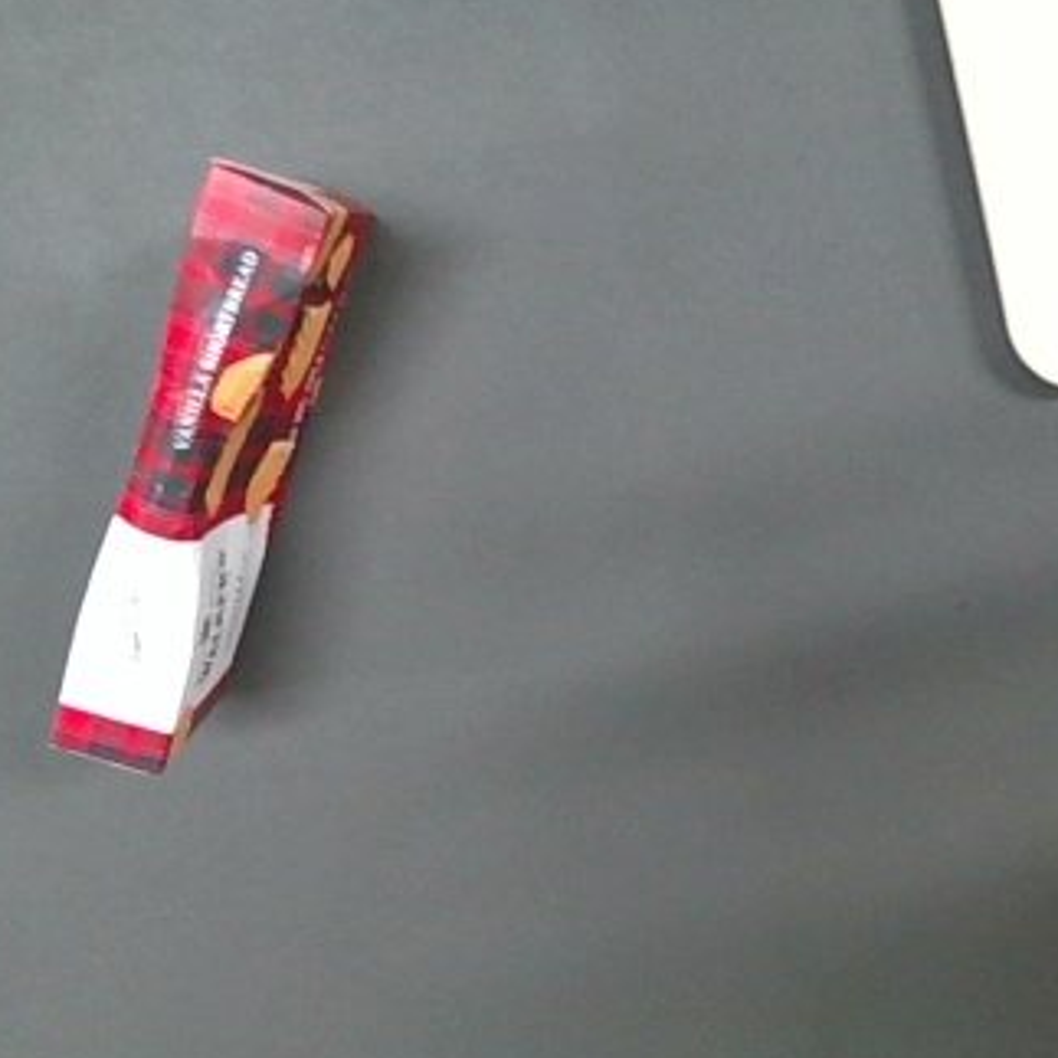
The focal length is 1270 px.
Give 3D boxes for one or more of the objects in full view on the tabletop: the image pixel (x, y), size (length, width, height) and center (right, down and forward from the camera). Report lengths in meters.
1. red snack box: [266, 266], [0.224, 0.056, 0.079], [-0.122, -0.018, 0.491] m

